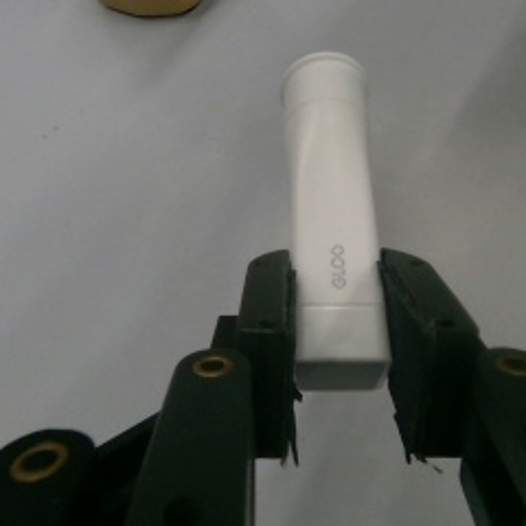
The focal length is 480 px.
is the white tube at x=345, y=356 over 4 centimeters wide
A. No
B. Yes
A. No
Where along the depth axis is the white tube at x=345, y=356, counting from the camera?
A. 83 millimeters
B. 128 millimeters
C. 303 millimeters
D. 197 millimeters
A. 83 millimeters
